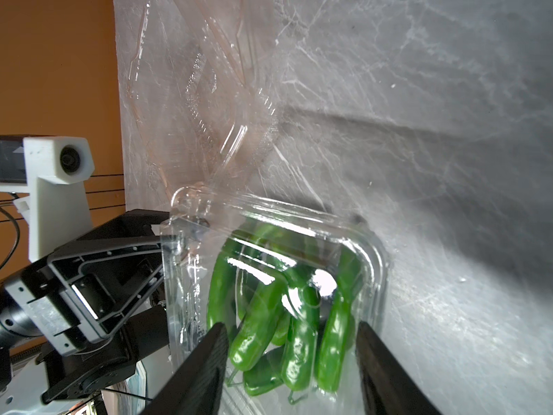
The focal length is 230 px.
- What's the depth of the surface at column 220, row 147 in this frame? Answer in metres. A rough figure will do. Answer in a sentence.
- Judging by eye, the surface at column 220, row 147 is 0.25 m from the camera.
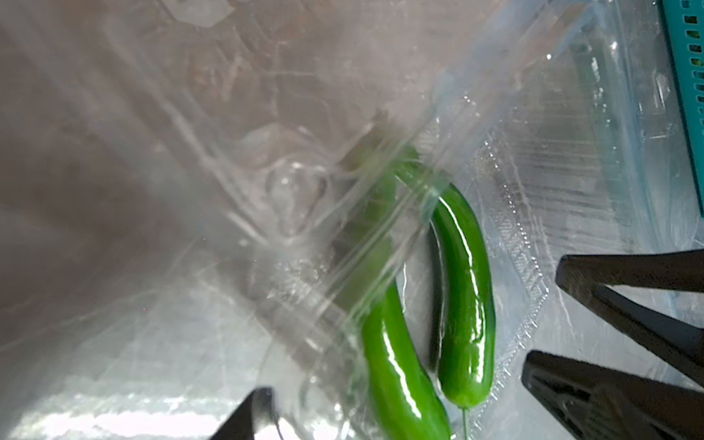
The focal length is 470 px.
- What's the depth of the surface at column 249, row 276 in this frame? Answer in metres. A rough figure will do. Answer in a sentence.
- Judging by eye, the surface at column 249, row 276 is 0.14 m from the camera.
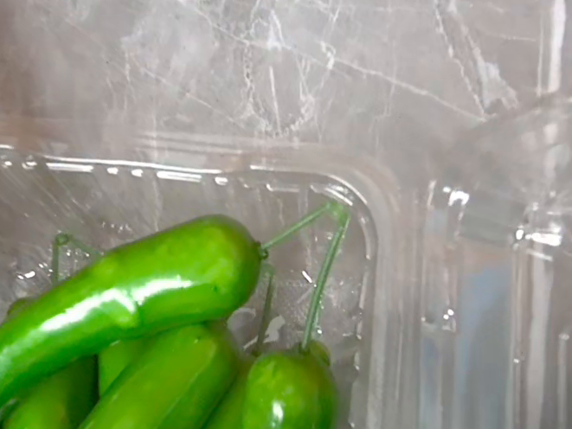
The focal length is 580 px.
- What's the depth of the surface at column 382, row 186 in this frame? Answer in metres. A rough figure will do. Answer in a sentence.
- Judging by eye, the surface at column 382, row 186 is 0.19 m from the camera.
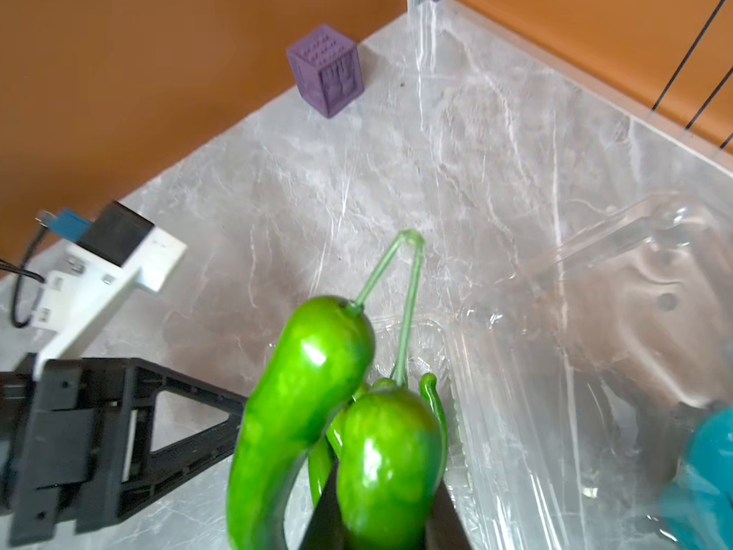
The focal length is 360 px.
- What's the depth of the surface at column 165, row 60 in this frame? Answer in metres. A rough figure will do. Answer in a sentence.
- Judging by eye, the surface at column 165, row 60 is 0.39 m from the camera.
